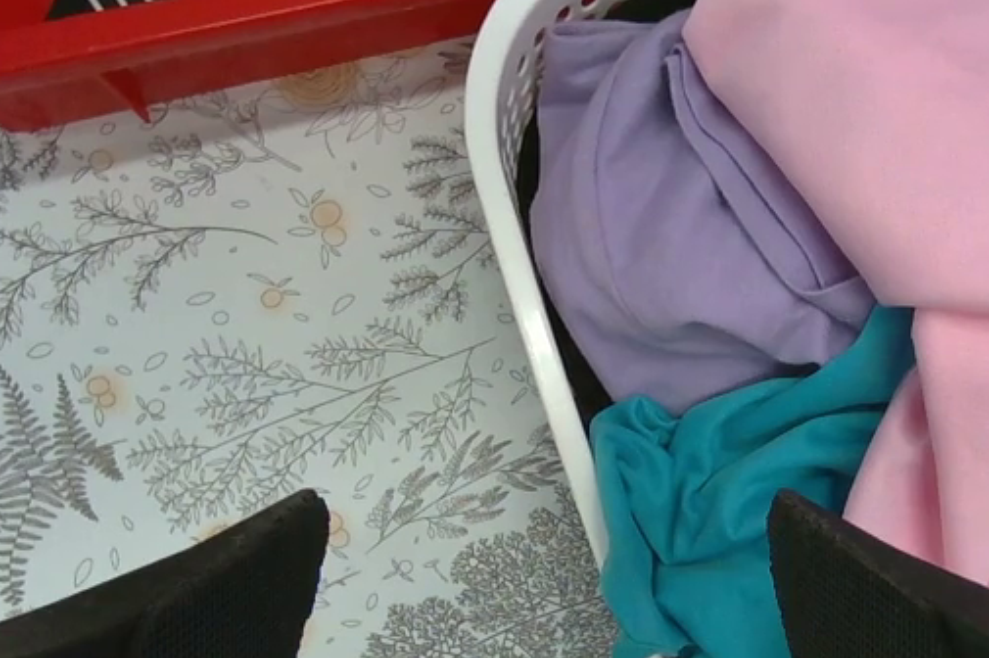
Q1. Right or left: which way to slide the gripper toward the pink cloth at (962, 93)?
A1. I'm going with right.

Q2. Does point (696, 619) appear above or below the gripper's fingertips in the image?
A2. In the image, point (696, 619) is below the gripper's fingertips.

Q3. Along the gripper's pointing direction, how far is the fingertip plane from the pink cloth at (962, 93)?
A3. Looks like 11 cm.

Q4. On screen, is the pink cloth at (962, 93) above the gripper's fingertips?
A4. Yes.

